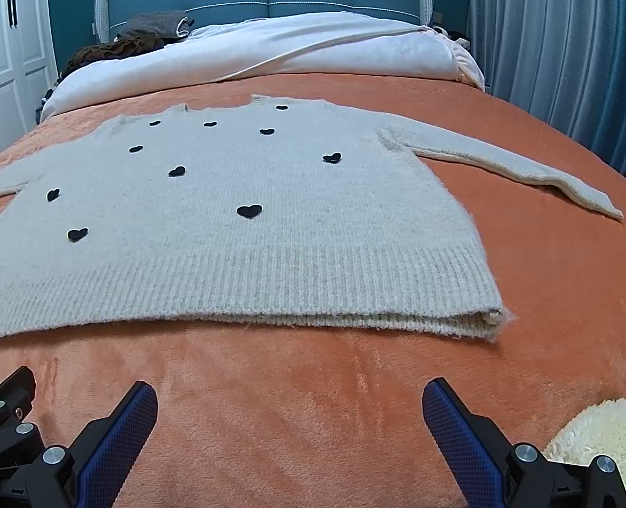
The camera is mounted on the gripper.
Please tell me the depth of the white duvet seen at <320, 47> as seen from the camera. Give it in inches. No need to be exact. 39
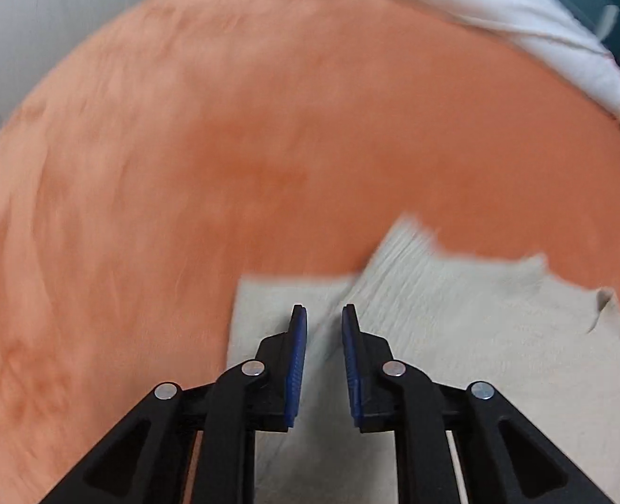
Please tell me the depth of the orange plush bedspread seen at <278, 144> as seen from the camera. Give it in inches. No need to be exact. 8
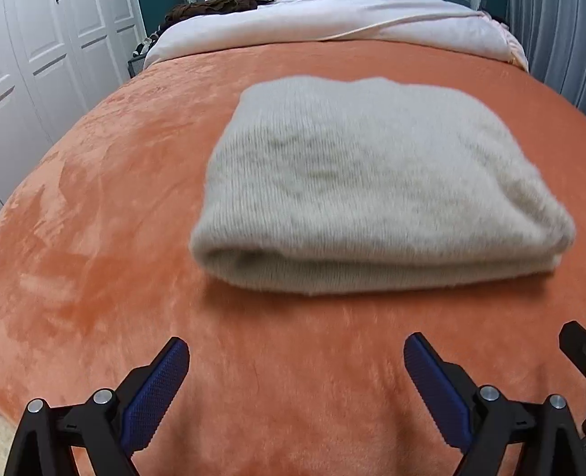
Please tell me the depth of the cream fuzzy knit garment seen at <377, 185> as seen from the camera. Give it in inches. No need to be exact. 5
